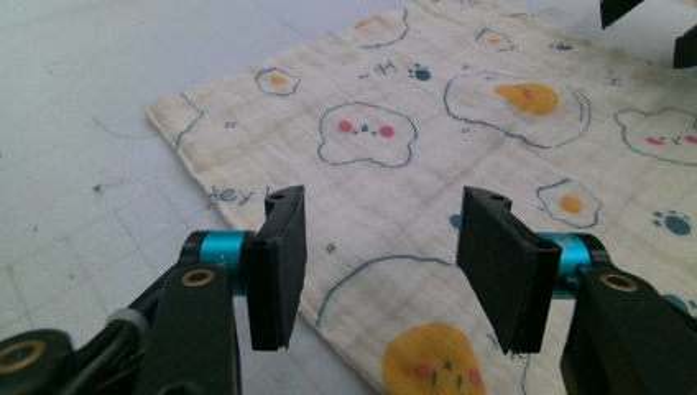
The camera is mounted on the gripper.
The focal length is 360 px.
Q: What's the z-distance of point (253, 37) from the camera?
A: 253 mm.
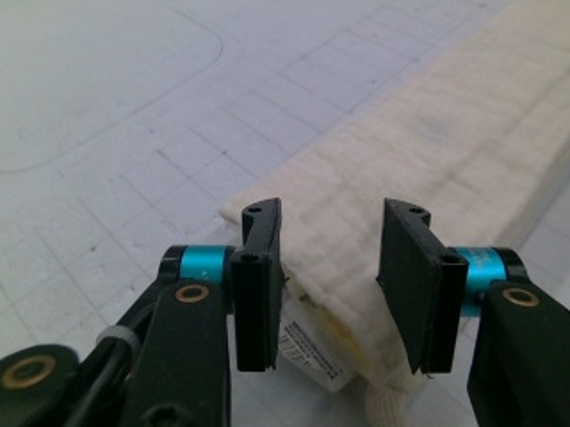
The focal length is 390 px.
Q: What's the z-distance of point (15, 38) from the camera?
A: 242 mm.
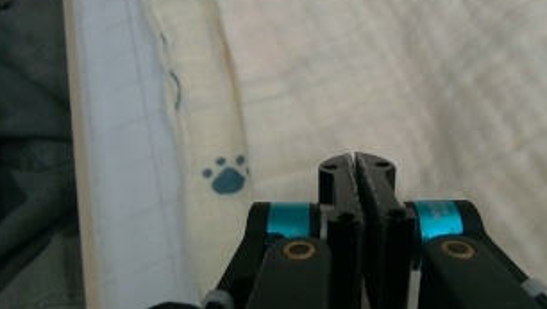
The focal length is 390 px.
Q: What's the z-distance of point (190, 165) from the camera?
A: 139 mm.
